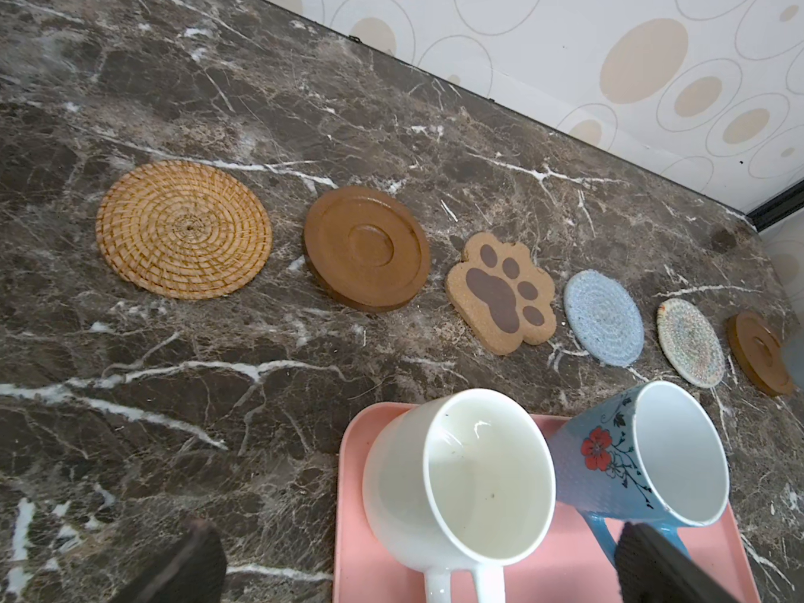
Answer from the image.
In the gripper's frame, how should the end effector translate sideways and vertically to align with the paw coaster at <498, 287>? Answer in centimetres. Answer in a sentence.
In the gripper's own frame, pointing the fingers straight at the paw coaster at <498, 287> calls for a shift of 7.8 cm to the right and 5.3 cm down.
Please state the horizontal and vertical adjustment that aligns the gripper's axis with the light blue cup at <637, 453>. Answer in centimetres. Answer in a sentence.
The sideways and vertical offset from the gripper's axis to the light blue cup at <637, 453> is 12.6 cm to the right and 7.7 cm down.
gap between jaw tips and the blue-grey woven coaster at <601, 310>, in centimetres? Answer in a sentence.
The fingertips are 39.2 cm from the blue-grey woven coaster at <601, 310>.
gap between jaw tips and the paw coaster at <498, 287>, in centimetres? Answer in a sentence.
The fingertips are 30.5 cm from the paw coaster at <498, 287>.
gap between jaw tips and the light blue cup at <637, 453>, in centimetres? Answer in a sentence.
The fingertips are 18.5 cm from the light blue cup at <637, 453>.
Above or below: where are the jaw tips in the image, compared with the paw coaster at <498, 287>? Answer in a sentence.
The jaw tips appear below the paw coaster at <498, 287> in the image.
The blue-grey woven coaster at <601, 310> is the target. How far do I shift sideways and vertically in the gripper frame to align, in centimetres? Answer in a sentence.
The in-plane displacement from the gripper axis to the blue-grey woven coaster at <601, 310> amounts to 19.8 cm to the right and 9.2 cm down.
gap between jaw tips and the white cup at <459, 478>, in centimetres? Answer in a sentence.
The fingertips are 20.5 cm from the white cup at <459, 478>.
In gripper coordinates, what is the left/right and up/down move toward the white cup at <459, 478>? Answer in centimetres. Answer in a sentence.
To line the gripper up with the white cup at <459, 478> in its own frame, it should move 3.0 cm to the right and 13.5 cm down.
